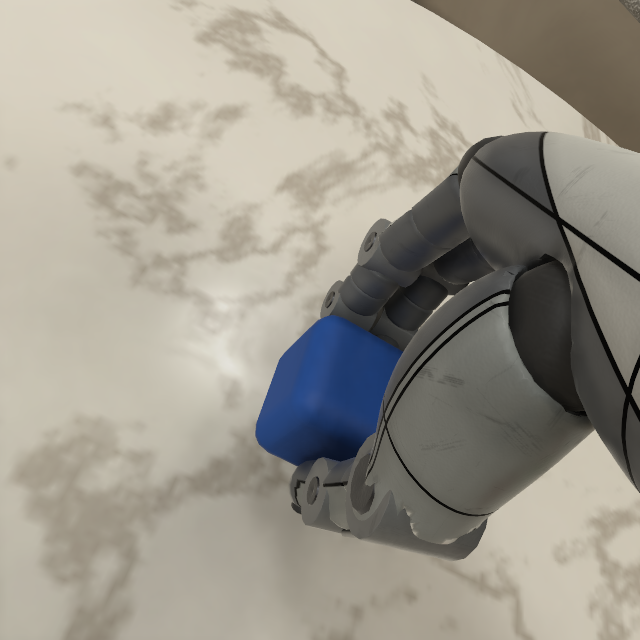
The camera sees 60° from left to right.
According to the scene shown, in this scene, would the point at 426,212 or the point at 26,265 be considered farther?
the point at 26,265

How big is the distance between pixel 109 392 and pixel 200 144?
150 mm

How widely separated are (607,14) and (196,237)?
100.78 inches

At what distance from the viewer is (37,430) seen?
198 mm

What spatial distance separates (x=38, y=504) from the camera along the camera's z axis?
18.8 centimetres

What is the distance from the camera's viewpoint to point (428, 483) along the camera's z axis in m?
0.098

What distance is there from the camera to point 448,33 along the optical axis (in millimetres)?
517

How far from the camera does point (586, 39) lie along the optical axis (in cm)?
229.0

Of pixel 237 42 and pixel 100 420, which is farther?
pixel 237 42

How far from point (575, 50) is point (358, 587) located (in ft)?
8.733

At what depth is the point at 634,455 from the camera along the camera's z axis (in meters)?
0.065

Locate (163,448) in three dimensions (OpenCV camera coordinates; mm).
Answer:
(-61, 50, 217)

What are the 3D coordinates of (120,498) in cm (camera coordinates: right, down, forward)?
(-7.2, 6.5, 20.1)

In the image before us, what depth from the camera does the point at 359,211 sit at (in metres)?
0.338

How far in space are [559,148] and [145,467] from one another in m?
0.177

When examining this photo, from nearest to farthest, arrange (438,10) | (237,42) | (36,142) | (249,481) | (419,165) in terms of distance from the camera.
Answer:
(249,481), (36,142), (237,42), (419,165), (438,10)

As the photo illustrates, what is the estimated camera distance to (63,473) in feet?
0.643

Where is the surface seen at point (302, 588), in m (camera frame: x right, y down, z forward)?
(-0.007, 0.105, 0.218)

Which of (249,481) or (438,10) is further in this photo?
(438,10)

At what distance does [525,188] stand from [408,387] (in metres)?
0.041

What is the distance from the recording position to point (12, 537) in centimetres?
18.0

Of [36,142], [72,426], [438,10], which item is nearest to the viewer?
[72,426]

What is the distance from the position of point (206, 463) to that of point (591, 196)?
0.180 m
